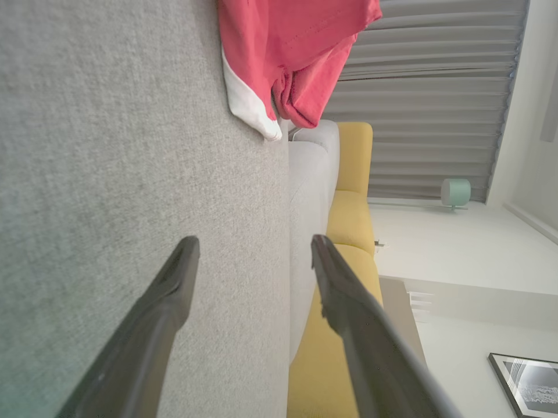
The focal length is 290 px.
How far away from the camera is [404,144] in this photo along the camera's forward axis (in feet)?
11.720

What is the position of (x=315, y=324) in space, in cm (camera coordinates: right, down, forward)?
(14.3, 45.1, 109.6)

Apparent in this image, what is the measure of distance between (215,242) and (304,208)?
605mm

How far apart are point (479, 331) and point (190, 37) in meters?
2.400

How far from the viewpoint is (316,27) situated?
209 mm

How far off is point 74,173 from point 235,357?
0.178 meters

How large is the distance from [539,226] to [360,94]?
7.401 feet

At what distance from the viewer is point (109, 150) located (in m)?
0.095

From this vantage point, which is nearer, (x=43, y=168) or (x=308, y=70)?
(x=43, y=168)

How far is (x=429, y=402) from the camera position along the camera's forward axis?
0.053 meters

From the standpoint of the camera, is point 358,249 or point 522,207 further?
point 522,207

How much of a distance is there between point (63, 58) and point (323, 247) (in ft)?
0.327

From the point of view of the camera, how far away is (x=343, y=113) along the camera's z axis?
11.777 ft

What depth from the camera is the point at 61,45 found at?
3.04 inches

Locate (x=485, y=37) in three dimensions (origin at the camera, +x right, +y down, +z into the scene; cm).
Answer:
(213.8, -178.1, 308.5)

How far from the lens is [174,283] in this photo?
7.8 cm

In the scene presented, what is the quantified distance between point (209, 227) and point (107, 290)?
7.0 centimetres

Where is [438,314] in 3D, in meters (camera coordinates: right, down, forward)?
(1.114, 0.740, 2.028)

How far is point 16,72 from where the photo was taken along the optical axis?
2.64 inches

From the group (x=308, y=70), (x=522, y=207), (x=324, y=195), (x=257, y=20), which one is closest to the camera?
(x=257, y=20)

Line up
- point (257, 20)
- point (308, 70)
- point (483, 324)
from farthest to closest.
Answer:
point (483, 324), point (308, 70), point (257, 20)

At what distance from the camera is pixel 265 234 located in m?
0.262
